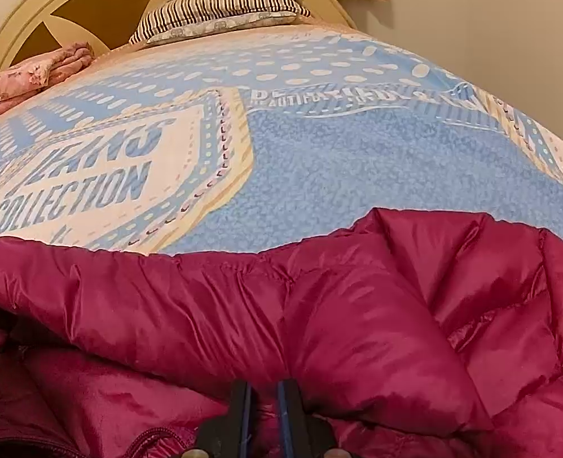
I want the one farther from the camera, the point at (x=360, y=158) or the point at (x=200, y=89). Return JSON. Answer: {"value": "point at (x=200, y=89)"}
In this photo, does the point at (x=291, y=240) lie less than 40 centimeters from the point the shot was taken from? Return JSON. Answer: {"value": true}
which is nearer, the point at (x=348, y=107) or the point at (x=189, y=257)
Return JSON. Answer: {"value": "point at (x=189, y=257)"}
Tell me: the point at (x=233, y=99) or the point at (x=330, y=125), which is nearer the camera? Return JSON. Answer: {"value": "point at (x=330, y=125)"}
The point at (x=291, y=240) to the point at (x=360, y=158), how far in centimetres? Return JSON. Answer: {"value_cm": 9.2}
